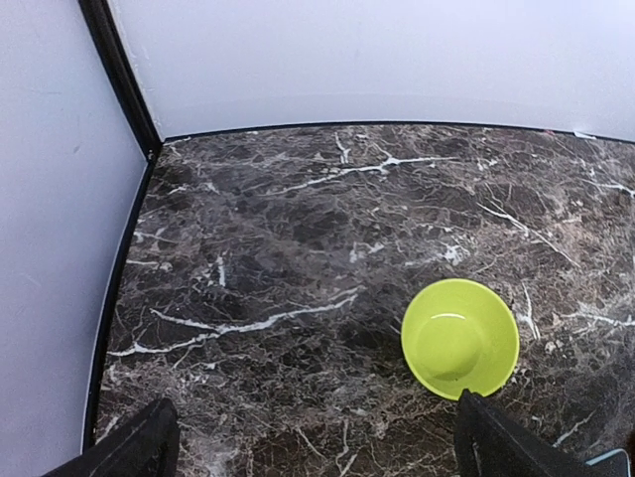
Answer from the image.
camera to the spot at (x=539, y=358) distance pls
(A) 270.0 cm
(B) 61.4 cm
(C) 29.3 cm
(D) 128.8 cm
C
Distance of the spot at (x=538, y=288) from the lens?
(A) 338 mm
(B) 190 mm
A
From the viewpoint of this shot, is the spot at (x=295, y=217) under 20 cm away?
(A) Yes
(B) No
B
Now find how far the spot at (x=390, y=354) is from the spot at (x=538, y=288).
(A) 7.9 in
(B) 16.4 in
A
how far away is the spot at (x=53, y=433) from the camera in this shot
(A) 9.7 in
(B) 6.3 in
A
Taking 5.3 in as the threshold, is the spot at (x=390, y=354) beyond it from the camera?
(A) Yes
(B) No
A
